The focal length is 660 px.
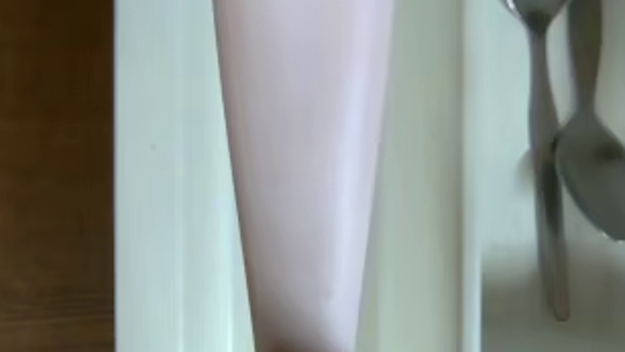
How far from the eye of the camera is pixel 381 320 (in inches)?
8.87

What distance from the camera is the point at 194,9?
0.563 ft

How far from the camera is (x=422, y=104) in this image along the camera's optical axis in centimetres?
21.5

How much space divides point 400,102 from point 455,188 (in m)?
0.04

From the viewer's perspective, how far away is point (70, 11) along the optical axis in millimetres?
214

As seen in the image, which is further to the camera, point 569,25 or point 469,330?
point 569,25

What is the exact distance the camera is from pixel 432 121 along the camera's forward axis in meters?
0.21

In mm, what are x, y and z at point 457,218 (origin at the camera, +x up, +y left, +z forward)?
(-12, -42, 191)

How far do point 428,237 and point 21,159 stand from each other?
13.2 cm

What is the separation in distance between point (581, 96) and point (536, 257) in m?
0.06

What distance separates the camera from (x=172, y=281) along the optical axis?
170mm

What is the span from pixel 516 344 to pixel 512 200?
1.93 inches

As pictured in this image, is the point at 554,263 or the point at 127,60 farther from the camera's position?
the point at 554,263

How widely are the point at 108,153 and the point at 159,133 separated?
2.11 inches

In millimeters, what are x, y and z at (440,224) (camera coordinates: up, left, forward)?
(-15, -39, 199)

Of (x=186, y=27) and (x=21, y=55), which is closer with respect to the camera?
(x=186, y=27)

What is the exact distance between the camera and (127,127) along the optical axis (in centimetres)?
16.8

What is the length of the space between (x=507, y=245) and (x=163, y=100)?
128 mm

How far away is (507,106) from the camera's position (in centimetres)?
23.0

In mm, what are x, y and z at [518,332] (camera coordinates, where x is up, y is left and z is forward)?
(-53, -69, 221)

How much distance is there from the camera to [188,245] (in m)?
0.17
